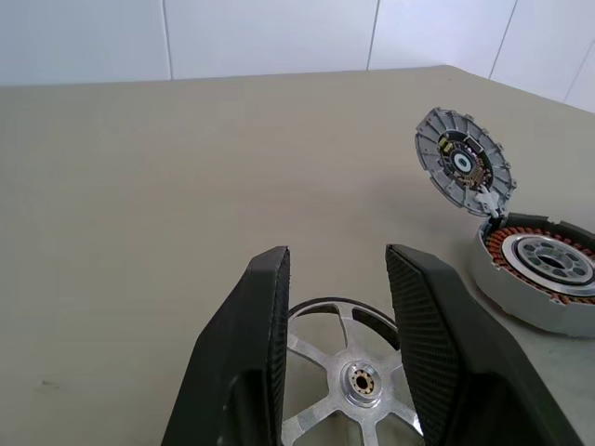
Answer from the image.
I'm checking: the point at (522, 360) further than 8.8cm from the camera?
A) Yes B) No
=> B
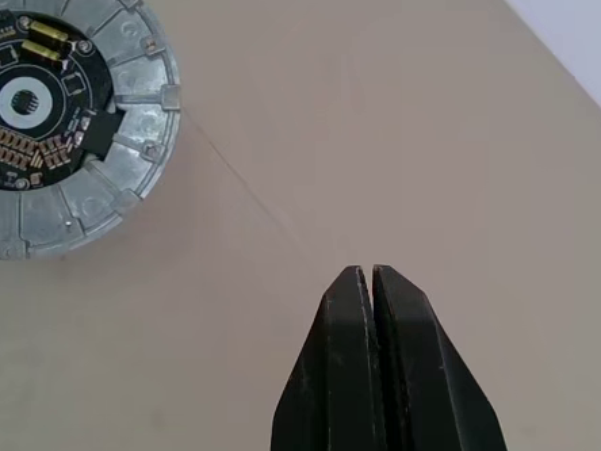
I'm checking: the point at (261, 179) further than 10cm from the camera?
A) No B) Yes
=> B
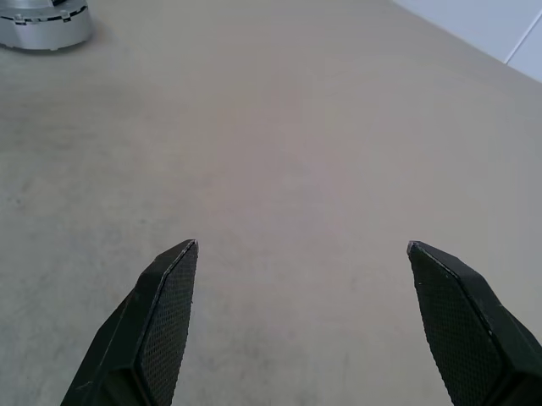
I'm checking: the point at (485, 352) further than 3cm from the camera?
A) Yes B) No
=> A
